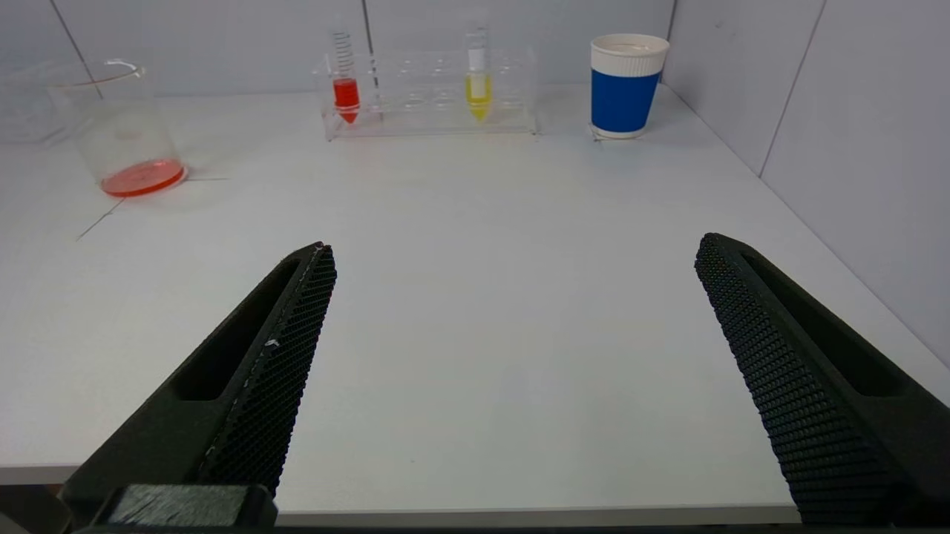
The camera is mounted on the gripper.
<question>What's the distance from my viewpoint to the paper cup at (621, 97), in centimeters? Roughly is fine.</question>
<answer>approximately 49 cm</answer>
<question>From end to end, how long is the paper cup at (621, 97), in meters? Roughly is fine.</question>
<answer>approximately 0.11 m</answer>
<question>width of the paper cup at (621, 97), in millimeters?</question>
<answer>approximately 63 mm</answer>
